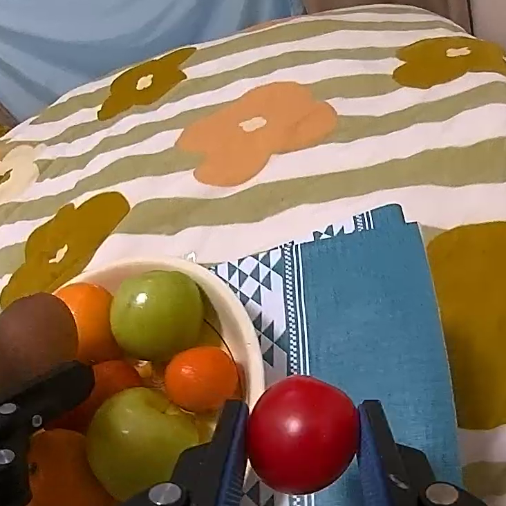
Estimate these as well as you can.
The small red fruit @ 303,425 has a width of 3.0 centimeters.
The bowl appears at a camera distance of 21.5 centimeters.
